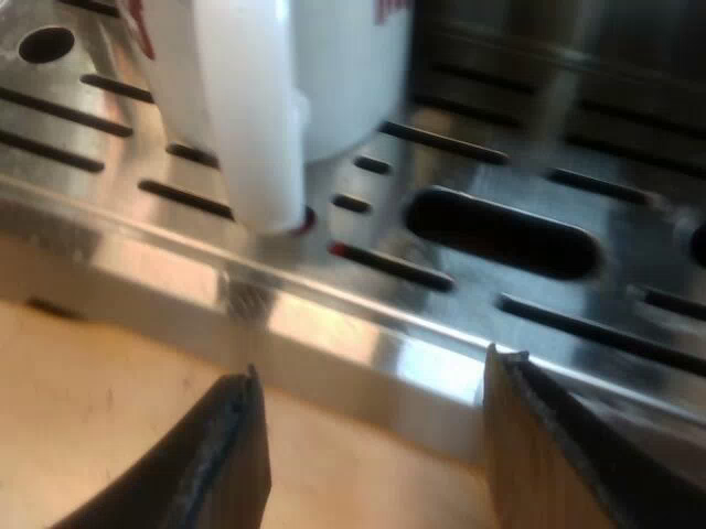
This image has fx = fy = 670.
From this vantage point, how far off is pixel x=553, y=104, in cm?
About 22 cm.
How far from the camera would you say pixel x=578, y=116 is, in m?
Around 0.22 m.
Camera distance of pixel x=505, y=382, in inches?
Its depth is about 4 in.
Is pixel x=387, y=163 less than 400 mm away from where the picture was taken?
Yes.
